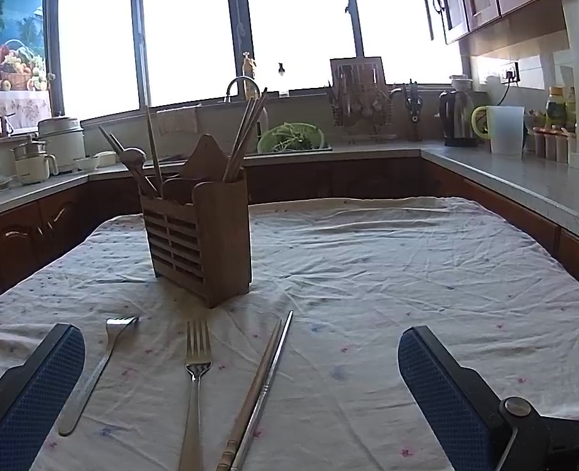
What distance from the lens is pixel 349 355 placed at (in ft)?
1.014

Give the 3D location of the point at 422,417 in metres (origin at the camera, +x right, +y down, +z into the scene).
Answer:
(0.094, 0.124, 0.227)

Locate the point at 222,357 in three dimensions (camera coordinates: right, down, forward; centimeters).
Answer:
(-5.6, 10.7, 31.7)

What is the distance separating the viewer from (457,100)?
1343 mm

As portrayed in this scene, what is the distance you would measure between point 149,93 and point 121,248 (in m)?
1.842

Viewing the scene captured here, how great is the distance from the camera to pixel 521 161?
93.2 centimetres

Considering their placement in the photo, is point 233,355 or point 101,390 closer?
point 101,390

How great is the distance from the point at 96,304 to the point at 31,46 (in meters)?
2.360

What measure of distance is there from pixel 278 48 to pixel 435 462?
214.8 cm

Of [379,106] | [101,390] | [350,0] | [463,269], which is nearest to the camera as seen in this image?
[101,390]

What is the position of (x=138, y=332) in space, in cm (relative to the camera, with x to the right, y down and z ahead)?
(-15.0, 10.1, 35.4)

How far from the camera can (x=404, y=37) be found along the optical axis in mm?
1888

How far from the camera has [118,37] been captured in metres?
2.004

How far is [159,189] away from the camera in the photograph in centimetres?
46.4

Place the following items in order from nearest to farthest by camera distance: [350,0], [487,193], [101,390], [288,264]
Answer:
1. [101,390]
2. [288,264]
3. [487,193]
4. [350,0]

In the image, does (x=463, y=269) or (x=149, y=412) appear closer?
(x=149, y=412)

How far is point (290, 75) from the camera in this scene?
199.6 centimetres

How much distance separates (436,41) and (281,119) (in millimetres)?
934

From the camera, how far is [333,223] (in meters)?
0.669

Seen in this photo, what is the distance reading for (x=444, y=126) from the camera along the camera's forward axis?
1.381 m

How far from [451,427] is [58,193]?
1575mm

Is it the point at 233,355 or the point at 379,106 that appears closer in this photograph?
the point at 233,355

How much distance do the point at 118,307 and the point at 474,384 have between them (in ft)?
1.349
